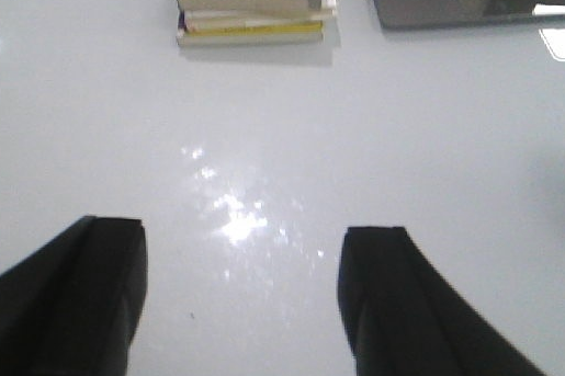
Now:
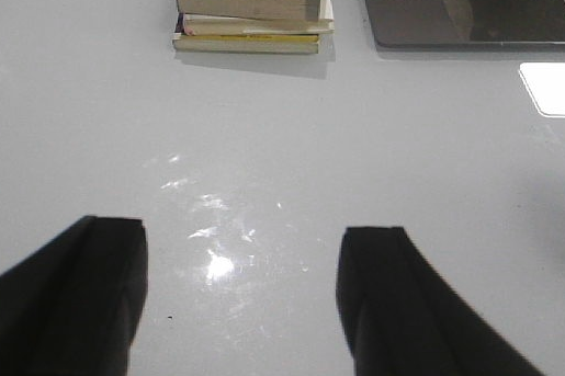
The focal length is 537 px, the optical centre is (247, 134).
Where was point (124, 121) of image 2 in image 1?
[134, 124]
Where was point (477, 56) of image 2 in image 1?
[485, 32]
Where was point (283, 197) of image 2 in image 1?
[295, 193]
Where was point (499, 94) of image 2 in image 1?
[509, 72]
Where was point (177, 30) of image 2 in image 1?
[179, 26]
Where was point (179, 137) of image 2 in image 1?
[189, 137]
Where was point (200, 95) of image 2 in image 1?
[207, 93]
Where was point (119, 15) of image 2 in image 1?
[121, 14]
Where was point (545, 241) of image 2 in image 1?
[559, 223]
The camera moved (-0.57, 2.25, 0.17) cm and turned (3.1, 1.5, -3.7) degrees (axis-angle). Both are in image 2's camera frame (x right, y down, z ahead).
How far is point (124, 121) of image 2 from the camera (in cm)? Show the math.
Same point in image 1: (134, 124)
Lens distortion: small
Corrected for the turn = (134, 124) rotated by (-3.1, -1.5, 3.7) degrees = (119, 145)
Disparity in y = 145 - 121 = 24 px
Pixels from centre = 145 - 134 = 11 px
Depth = (focal length * move down - pixels from centre * move ahead) / disparity = (537 * 2.25 - 11 * 0.17) / 24 = (1208.25 - 1.87) / 24 = 1206.38 / 24 = 50.3 cm
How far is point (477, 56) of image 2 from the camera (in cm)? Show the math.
Same point in image 1: (485, 32)
Lens distortion: small
Corrected for the turn = (485, 32) rotated by (-3.1, -1.5, 3.7) degrees = (472, 78)
Disparity in y = 78 - 56 = 22 px
Pixels from centre = 78 - 134 = -56 px
Depth = (focal length * move down - pixels from centre * move ahead) / disparity = (537 * 2.25 - (-56) * 0.17) / 22 = (1208.25 - (-9.52)) / 22 = 1217.77 / 22 = 55.4 cm
